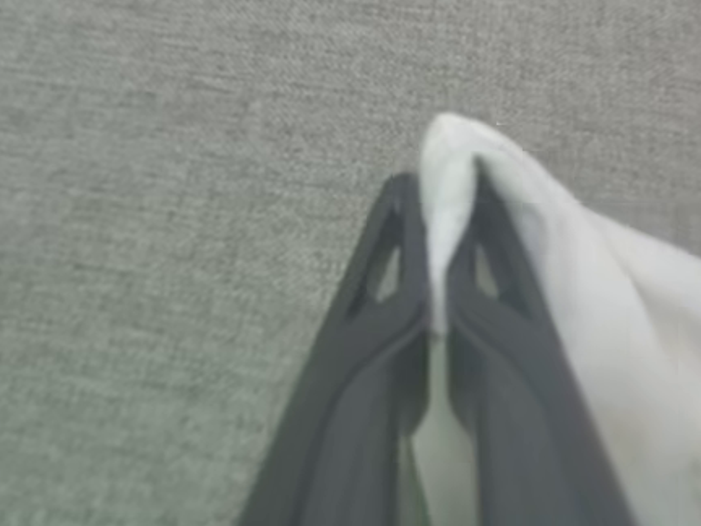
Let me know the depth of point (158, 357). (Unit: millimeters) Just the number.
115
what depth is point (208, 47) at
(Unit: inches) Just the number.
5.3
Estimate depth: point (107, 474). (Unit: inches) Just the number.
4.3
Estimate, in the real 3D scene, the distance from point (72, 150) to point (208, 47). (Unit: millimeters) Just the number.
27
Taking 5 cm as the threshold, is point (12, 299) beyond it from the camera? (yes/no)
Yes.
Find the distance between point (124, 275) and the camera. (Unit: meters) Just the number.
0.119
